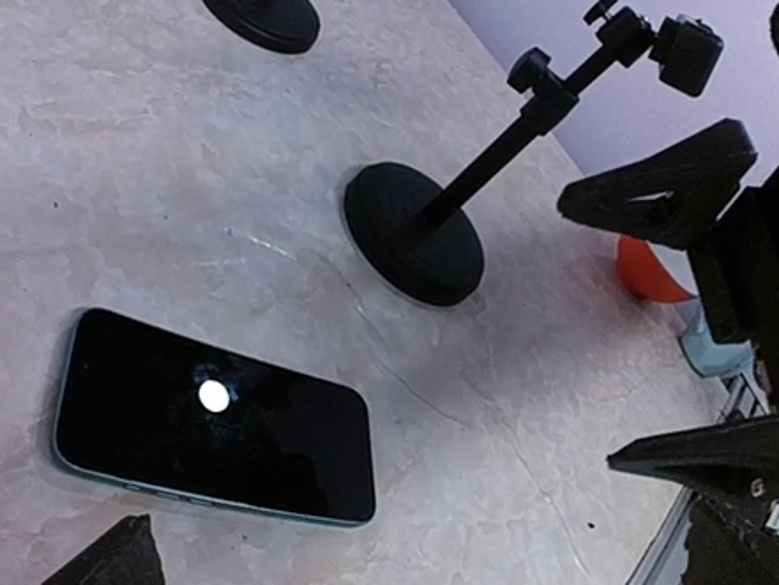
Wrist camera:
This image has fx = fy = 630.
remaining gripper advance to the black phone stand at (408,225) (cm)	31.3
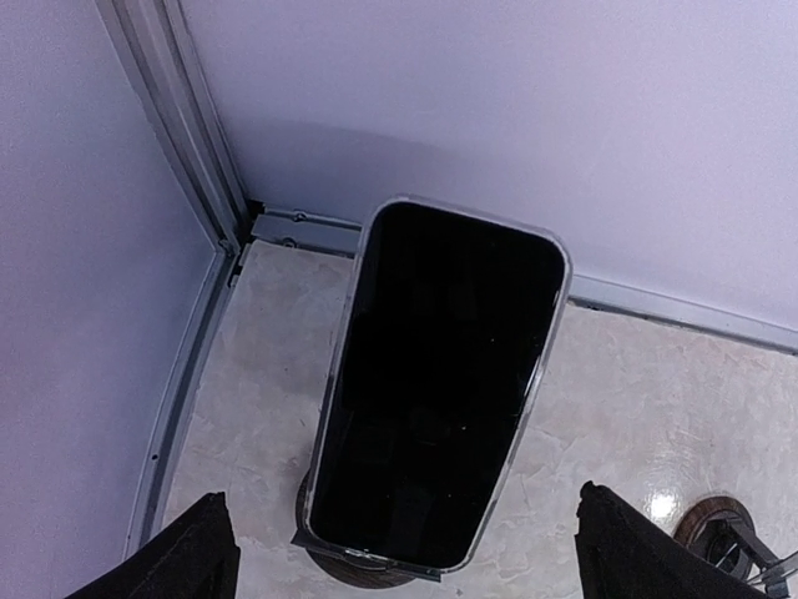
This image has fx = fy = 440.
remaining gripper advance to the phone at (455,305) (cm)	7.2
